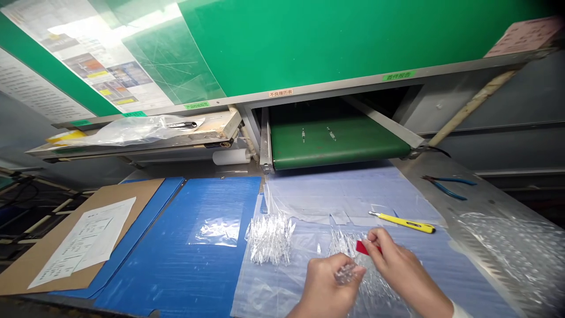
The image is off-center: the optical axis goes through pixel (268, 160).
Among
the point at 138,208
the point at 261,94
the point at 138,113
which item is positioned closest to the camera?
the point at 261,94

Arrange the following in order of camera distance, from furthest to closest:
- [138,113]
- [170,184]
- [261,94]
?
[170,184]
[138,113]
[261,94]

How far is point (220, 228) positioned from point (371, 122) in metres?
0.760

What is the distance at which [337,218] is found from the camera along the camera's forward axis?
0.407 metres

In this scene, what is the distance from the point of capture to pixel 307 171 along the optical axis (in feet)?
1.878

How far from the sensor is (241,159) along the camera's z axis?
0.656 meters

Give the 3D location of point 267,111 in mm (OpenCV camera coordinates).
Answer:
(-7, -380, 813)

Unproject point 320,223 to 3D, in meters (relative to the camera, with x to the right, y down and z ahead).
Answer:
(0.152, 0.246, 0.407)

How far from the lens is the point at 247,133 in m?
0.565

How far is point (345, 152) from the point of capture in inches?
18.02

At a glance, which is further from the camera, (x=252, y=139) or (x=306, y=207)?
(x=252, y=139)

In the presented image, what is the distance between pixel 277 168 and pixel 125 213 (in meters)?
0.674

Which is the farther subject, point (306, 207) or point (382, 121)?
point (382, 121)

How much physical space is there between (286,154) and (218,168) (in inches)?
15.61

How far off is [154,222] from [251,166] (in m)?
0.458

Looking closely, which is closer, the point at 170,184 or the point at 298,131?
the point at 298,131

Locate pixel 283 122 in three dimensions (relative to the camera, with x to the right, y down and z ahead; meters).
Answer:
(0.071, -0.248, 0.683)

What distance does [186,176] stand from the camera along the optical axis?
71.7 cm

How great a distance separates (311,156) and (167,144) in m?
0.457

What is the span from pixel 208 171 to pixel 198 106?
407 mm

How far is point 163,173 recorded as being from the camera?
774 mm

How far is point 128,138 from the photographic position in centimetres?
38.2

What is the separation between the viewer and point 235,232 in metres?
0.432
